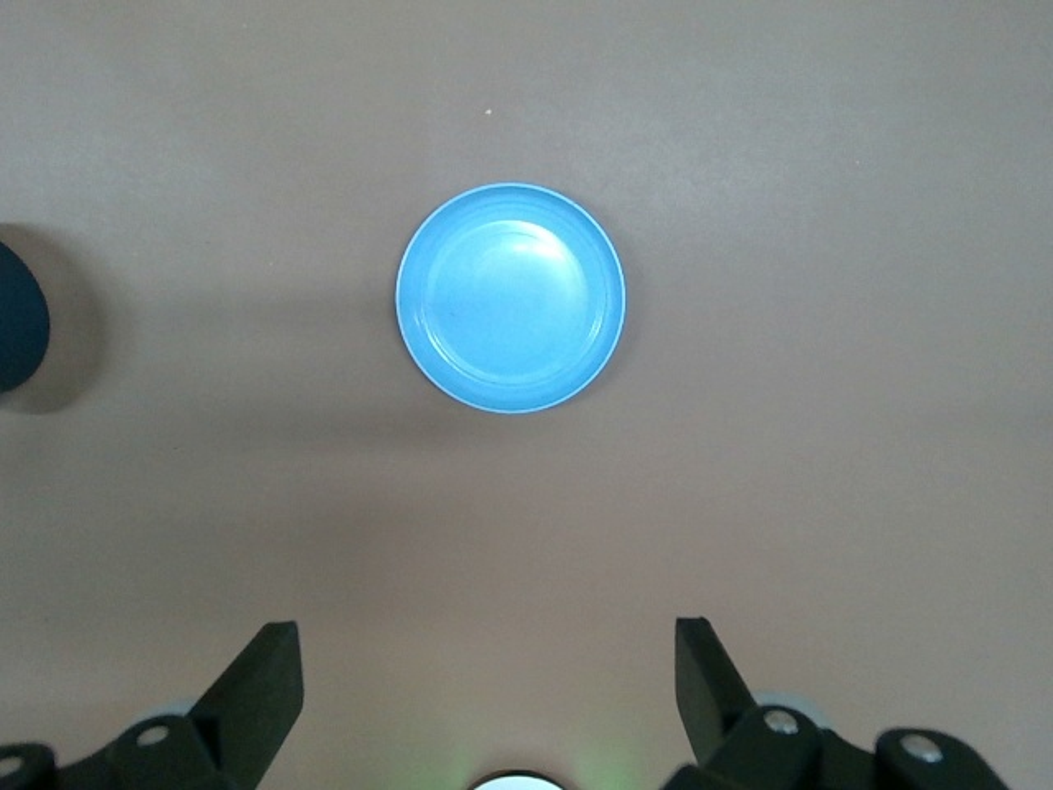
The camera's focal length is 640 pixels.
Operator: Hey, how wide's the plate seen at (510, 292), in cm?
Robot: Best guess: 19.7cm.
